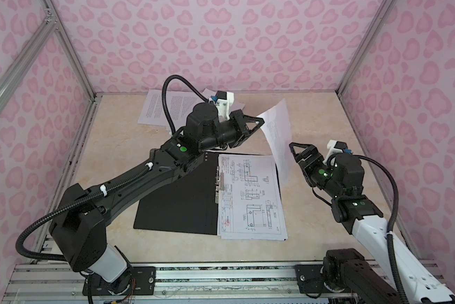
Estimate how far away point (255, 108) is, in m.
1.17
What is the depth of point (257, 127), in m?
0.68
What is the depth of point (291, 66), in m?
1.16
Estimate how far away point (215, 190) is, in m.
0.92
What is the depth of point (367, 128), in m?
1.09
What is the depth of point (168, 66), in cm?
115.7
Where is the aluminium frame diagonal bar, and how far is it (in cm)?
(48, 24), 90.6 cm
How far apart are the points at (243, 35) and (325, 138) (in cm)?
53.5
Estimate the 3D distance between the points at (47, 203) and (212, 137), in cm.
72.0
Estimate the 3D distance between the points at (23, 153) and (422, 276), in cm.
103.2
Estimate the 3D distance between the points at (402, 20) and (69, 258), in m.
1.16
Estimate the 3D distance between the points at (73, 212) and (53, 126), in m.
0.62
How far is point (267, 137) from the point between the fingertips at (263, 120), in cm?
4.6
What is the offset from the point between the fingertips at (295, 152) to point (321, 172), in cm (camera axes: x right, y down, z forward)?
2.9, 3.5, -11.9
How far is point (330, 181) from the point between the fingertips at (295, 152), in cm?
16.3
